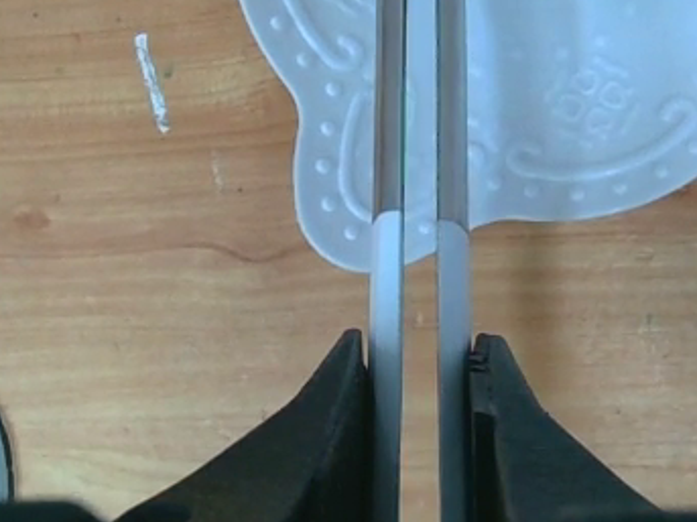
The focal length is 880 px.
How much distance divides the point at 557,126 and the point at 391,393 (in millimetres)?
92

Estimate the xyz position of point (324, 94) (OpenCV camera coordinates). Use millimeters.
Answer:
(-5, -38, 200)

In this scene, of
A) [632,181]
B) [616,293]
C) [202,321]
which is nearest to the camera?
[632,181]

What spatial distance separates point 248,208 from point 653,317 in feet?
0.340

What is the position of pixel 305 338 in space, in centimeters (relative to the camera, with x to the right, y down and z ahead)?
(-1.0, 1.9, 22.3)

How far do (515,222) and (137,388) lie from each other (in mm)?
105

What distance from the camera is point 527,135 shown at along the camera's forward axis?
7.79 inches

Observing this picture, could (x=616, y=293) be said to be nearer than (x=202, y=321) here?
Yes

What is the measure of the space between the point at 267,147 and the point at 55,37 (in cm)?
6.3

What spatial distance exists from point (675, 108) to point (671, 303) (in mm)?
47

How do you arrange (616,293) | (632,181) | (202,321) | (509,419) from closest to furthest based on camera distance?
(509,419) → (632,181) → (616,293) → (202,321)

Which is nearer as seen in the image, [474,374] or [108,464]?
[474,374]

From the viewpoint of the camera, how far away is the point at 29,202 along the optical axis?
0.238 meters

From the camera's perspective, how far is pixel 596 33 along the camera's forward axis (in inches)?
7.87

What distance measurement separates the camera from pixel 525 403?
0.358 ft

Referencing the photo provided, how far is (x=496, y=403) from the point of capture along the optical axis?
10.8 cm

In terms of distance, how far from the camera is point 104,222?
0.766 ft

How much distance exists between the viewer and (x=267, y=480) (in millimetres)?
87

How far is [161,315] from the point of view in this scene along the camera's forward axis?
231 mm

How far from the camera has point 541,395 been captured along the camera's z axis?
210 millimetres

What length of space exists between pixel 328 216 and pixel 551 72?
0.206 feet

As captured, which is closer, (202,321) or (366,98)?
(366,98)

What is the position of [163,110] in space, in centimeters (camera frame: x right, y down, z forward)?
(-4.6, -3.8, 22.9)
